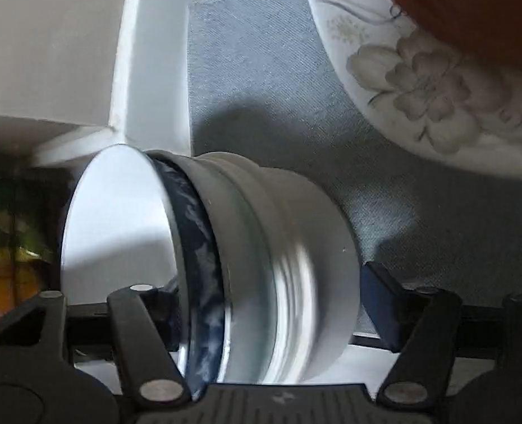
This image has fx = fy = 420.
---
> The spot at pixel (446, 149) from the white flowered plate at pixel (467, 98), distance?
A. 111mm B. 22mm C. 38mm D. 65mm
B
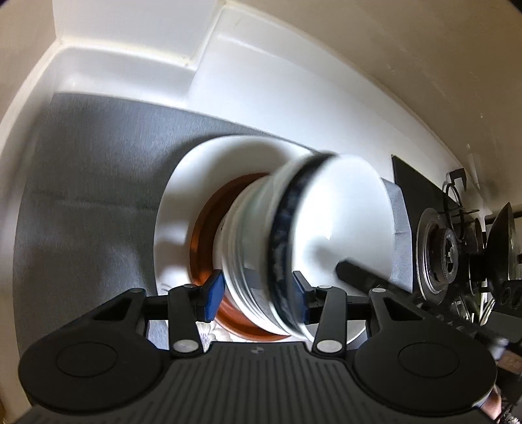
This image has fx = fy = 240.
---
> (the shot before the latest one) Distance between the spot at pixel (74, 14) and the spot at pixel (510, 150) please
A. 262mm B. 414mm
A
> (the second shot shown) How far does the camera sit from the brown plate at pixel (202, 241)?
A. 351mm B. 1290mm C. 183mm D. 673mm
C
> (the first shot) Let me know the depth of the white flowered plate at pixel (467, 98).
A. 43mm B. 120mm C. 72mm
B
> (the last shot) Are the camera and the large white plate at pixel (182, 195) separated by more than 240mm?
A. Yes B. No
B
